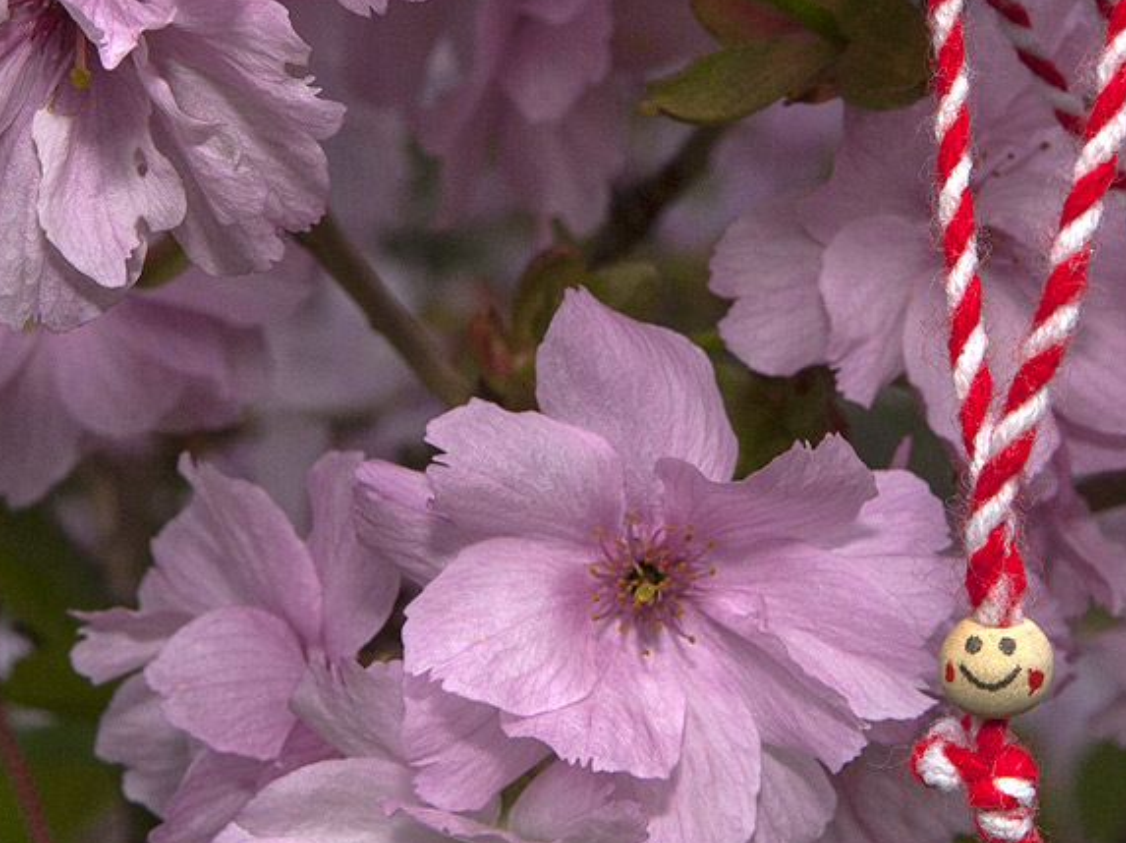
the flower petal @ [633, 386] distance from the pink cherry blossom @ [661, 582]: 1.7 centimetres
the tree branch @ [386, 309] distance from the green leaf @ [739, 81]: 4.2 centimetres
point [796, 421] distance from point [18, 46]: 7.1 centimetres
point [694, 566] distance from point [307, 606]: 3.4 centimetres
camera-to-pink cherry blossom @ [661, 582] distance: 22.4 centimetres
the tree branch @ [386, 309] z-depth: 24.5 centimetres
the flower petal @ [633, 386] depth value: 21.8 centimetres
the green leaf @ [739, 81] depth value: 22.8 centimetres
